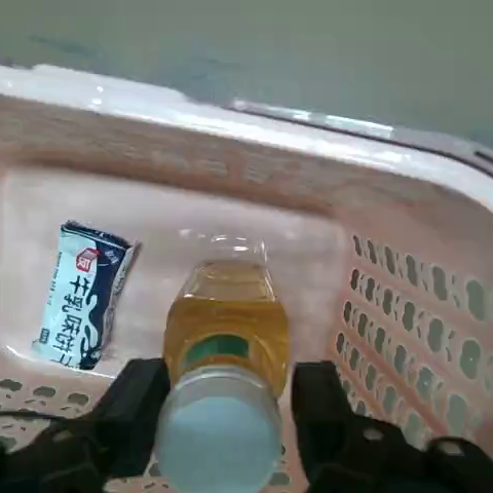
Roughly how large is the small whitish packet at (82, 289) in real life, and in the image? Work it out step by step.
Real size: about 8.9 cm
Edge pixels: (60, 362), (100, 231)
Apparent size = sqrt((100 - 60)^2 + (362 - 231)^2) = 137 px
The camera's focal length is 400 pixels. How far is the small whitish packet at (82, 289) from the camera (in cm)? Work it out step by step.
Depth = focal length * real size / apparent size = 400 * 8.9 / 137 = 26.0 cm
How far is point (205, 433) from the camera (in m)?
0.111
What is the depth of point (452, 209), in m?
0.119
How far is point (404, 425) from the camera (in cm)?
18.1
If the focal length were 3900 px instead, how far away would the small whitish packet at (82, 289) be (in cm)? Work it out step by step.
Depth = focal length * real size / apparent size = 3900 * 8.9 / 137 = 253.4 cm
